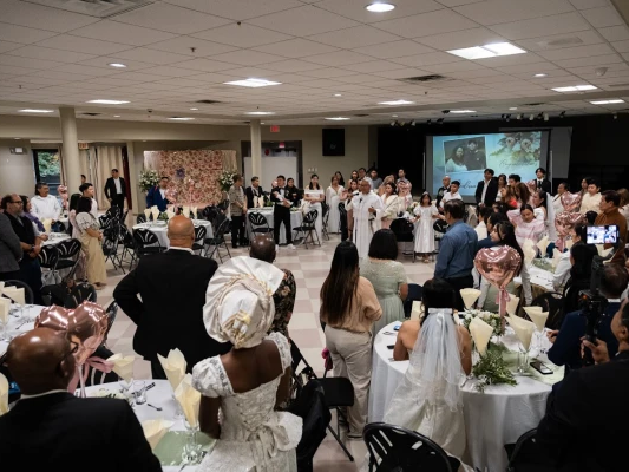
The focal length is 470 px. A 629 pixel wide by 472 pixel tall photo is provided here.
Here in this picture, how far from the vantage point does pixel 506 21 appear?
3591 mm

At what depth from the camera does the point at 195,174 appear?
17.3m

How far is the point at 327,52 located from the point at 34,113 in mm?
10004

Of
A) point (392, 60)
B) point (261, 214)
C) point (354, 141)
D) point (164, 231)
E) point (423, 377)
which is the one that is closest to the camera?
point (423, 377)

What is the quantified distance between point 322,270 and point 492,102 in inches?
201

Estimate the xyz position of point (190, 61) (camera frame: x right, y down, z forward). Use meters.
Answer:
(-1.33, -1.87, 5.12)

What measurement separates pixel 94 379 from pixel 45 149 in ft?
52.4

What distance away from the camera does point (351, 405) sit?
3.00 metres

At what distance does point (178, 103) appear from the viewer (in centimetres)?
947

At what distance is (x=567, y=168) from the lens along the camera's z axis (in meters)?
14.7

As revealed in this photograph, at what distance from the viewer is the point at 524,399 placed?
8.31 ft

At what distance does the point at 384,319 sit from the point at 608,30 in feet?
9.87

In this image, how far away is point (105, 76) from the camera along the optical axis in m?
5.94

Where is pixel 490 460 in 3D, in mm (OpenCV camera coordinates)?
(974, 1244, 2590)

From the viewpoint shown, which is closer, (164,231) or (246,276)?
(246,276)

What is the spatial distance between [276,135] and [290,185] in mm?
7814

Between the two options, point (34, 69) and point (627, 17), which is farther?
point (34, 69)

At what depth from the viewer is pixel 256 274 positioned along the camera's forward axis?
2188 mm

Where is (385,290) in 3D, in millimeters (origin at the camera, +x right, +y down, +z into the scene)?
(564, 436, 3740)

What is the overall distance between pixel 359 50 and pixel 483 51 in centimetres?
126

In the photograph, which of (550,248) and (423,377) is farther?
(550,248)

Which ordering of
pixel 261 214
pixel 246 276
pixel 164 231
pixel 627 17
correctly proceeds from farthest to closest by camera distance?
pixel 261 214
pixel 164 231
pixel 627 17
pixel 246 276

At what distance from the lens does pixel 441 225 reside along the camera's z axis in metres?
9.16
